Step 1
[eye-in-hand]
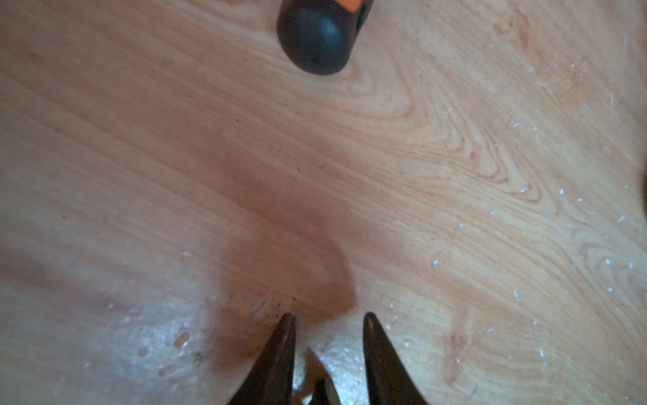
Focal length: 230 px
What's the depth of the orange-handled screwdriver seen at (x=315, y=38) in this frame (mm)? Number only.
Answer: 76
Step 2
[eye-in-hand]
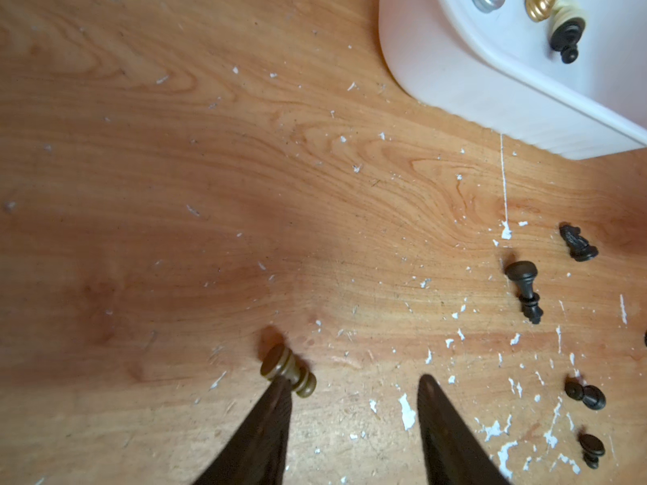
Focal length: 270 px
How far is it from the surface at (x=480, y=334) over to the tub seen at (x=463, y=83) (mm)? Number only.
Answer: 150
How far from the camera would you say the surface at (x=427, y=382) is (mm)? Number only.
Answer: 85
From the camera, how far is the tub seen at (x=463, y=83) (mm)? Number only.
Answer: 135
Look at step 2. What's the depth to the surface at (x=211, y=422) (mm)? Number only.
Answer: 133
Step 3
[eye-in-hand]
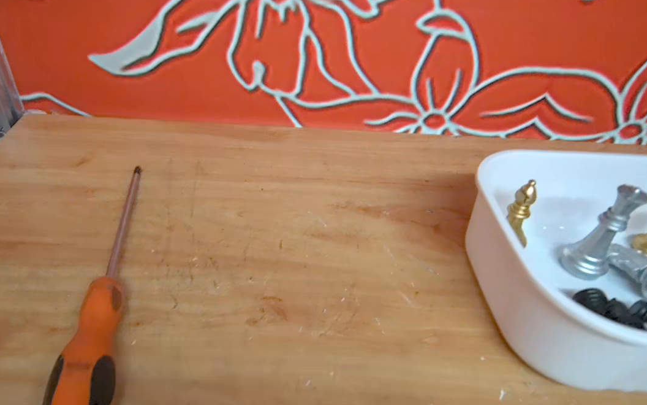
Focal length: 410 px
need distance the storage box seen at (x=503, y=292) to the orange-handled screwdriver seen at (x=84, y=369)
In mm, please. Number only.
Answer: 245
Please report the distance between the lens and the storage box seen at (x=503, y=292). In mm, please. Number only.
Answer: 268
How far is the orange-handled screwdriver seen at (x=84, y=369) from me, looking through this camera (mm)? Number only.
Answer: 190
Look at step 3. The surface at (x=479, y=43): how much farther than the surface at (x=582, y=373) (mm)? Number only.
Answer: 234
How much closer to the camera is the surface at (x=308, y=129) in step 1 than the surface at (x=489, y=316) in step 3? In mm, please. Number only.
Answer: 196
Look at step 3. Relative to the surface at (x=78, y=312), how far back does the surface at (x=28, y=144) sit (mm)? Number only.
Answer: 140
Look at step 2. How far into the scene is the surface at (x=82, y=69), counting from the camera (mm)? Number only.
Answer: 124
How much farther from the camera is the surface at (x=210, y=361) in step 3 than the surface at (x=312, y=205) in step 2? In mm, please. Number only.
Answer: 89
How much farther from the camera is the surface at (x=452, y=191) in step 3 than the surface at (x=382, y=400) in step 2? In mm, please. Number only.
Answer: 251
